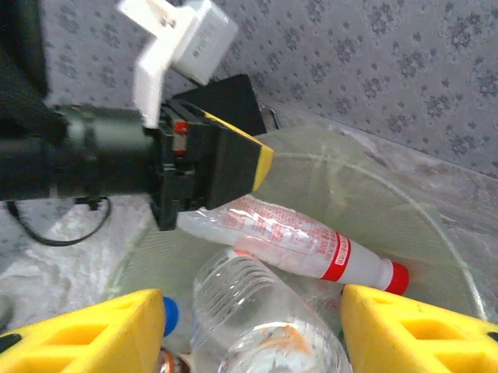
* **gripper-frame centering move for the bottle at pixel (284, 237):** 3 cm to the right, 7 cm down
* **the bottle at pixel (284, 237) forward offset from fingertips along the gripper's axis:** 13 cm
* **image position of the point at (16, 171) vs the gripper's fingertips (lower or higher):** higher
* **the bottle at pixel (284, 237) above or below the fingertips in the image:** above
